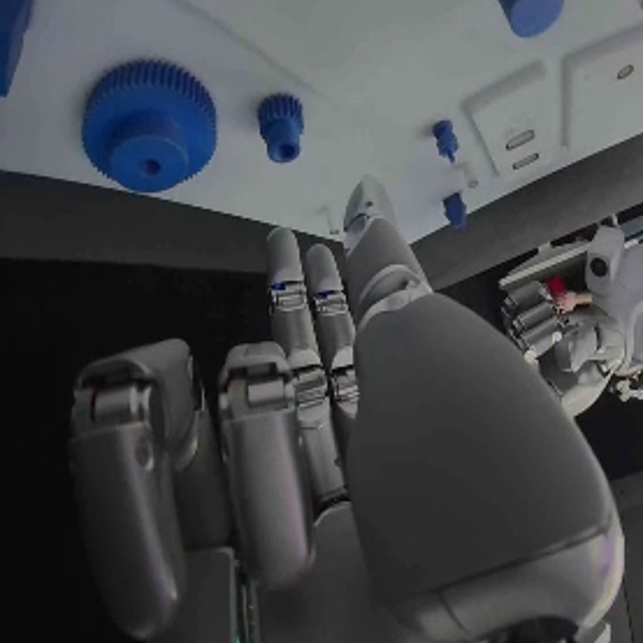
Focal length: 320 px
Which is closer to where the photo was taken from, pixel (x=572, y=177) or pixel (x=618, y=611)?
pixel (x=572, y=177)
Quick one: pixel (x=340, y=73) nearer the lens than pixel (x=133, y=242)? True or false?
true
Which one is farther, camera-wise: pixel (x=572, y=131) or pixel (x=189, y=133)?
pixel (x=572, y=131)
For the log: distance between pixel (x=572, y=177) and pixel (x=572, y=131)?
~0.138 metres
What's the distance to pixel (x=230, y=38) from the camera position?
~0.101 metres
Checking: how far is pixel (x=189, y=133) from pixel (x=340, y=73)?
~0.068 metres
